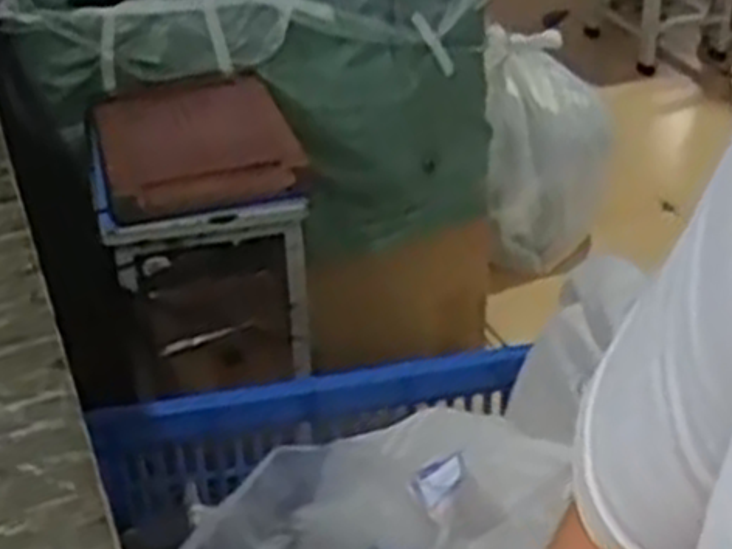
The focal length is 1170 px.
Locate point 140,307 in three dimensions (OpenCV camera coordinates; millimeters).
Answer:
(-255, 38, 1308)

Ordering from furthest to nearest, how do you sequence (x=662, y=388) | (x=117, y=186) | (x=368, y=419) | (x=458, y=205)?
(x=458, y=205) > (x=117, y=186) > (x=368, y=419) > (x=662, y=388)

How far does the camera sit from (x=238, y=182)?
1.30m

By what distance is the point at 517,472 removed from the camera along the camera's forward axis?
717 mm

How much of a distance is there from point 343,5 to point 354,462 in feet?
3.14

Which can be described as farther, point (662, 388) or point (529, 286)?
point (529, 286)

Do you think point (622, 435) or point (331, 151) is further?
point (331, 151)

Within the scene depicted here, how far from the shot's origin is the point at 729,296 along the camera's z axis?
0.31m

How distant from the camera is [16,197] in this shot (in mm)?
838

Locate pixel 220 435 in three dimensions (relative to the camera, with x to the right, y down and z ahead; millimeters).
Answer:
(-116, 129, 932)

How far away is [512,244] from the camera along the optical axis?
2.17 m

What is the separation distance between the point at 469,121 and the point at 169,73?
1.512 ft

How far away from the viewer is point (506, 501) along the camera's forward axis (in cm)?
69.8

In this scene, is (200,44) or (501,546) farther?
(200,44)

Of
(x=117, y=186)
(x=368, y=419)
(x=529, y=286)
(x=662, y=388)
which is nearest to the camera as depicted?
(x=662, y=388)

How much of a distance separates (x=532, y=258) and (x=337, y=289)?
1.499ft

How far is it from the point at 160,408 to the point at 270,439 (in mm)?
93

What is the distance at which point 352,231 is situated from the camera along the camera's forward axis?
171.2cm

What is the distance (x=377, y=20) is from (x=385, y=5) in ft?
0.08

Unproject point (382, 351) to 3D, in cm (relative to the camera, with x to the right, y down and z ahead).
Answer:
(2.7, 13.4, 204.7)

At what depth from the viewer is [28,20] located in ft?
4.79

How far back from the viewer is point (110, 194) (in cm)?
128.2

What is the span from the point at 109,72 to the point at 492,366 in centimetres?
76.7
